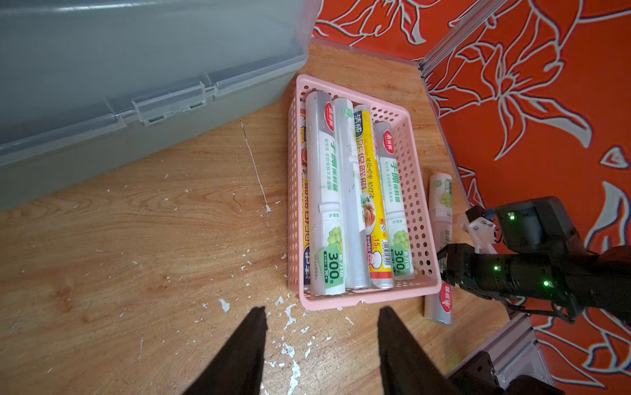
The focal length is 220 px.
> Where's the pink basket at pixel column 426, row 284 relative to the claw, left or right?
right
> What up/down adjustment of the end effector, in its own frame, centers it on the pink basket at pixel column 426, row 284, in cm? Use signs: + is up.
-21.2
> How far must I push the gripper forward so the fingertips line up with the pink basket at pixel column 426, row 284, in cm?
20.5
